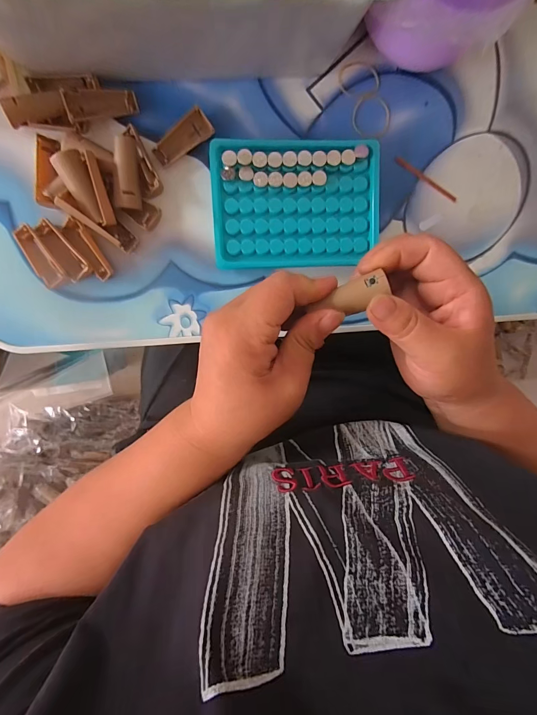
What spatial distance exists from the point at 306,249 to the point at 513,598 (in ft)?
0.813

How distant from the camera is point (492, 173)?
0.298 metres

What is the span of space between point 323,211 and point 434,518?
9.01 inches

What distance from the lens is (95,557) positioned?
213 millimetres

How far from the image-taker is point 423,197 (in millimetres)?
295

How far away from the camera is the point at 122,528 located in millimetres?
214

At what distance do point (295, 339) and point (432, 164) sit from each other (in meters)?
0.221

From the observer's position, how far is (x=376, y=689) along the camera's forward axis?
146 mm

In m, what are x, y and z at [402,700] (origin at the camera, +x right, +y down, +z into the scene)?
(0.057, 0.146, 0.144)

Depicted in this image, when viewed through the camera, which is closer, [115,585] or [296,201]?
[115,585]

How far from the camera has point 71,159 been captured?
0.239 metres

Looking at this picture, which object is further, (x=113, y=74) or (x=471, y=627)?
(x=113, y=74)

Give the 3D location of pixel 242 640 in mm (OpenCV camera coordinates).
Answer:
(-11, 125, 150)

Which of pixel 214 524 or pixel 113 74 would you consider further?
pixel 113 74

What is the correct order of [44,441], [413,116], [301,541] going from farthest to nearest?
[44,441] → [413,116] → [301,541]

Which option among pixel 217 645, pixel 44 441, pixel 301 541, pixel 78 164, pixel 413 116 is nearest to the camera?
pixel 217 645

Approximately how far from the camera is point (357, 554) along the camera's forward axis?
173 mm

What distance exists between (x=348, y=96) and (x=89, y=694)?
40.5cm

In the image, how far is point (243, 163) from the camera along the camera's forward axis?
0.848 feet

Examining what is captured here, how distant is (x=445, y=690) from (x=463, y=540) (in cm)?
6.1

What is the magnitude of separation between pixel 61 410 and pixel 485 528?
845 mm

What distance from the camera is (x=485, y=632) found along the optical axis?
15.3 cm

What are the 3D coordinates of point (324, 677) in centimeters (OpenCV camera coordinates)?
(2.5, 14.0, 14.8)
